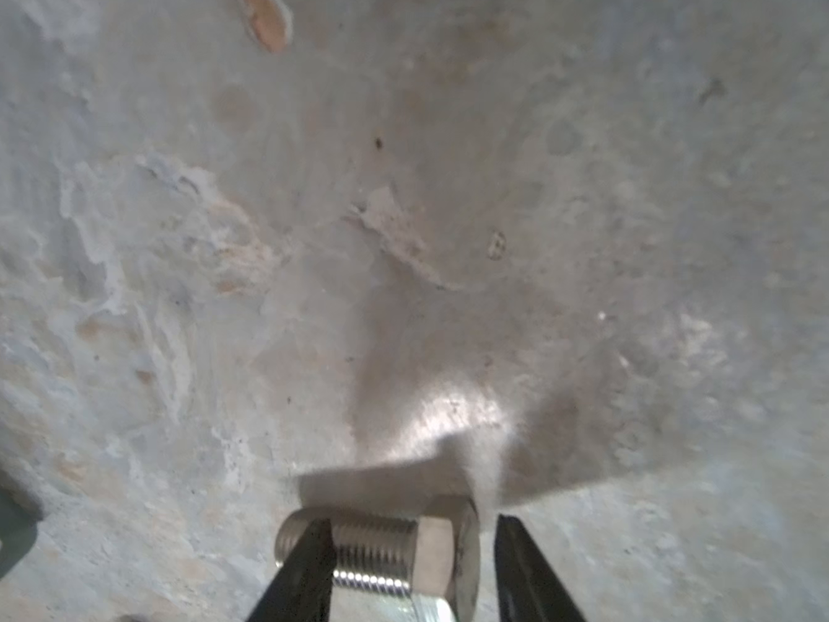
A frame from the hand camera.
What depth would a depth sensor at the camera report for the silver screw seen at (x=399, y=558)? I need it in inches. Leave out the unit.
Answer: 3.9
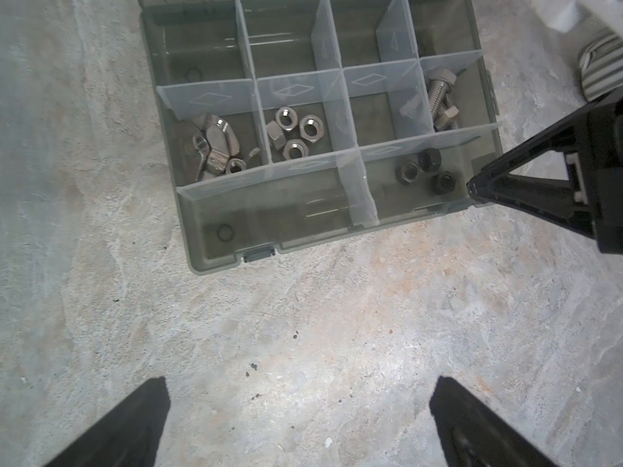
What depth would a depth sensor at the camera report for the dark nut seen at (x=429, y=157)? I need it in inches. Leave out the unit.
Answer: 11.4
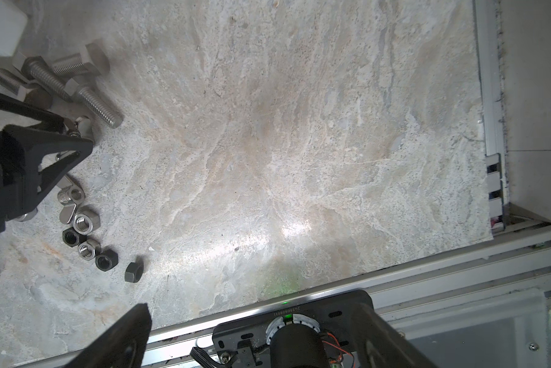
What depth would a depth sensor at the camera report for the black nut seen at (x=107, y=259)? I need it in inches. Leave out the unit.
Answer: 9.7
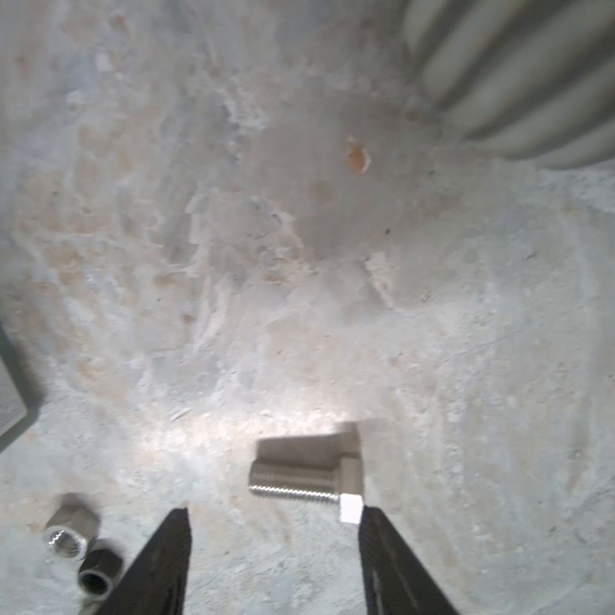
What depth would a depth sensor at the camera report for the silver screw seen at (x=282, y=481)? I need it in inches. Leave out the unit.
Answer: 6.0
